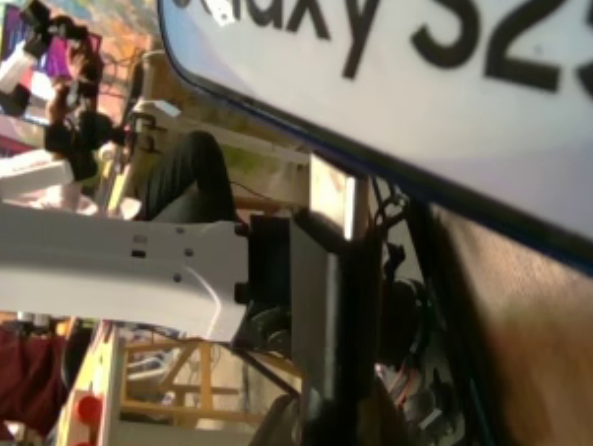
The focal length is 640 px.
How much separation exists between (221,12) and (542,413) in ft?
1.244

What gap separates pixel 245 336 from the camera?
16.20 inches

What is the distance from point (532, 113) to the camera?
0.033 meters

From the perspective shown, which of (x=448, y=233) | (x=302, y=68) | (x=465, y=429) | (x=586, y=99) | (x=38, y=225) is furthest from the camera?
(x=448, y=233)

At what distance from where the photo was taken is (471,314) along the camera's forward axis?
18.01 inches

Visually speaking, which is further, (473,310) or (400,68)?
(473,310)

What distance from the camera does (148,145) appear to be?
7.028 feet

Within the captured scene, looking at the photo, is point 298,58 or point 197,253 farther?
point 197,253

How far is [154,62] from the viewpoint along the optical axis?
2343 millimetres

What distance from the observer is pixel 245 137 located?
2380mm

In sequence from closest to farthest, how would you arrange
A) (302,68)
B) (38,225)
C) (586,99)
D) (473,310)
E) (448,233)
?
(586,99) → (302,68) → (38,225) → (473,310) → (448,233)

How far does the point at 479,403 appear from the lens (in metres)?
0.417

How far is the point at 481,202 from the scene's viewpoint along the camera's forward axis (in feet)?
0.123

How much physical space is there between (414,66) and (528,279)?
1.325ft

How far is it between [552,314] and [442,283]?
106mm

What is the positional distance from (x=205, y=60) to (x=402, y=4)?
1.26 inches

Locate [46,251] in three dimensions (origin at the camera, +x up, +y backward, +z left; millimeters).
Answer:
(-16, -368, 142)

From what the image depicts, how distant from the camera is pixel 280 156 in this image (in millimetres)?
2452

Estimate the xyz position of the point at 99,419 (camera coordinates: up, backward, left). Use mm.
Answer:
(-442, -1478, 444)

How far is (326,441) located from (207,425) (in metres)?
2.203

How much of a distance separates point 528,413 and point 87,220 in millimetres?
293

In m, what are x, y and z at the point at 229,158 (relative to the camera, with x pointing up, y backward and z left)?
(0.242, -2.396, 0.248)

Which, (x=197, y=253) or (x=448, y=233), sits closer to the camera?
(x=197, y=253)
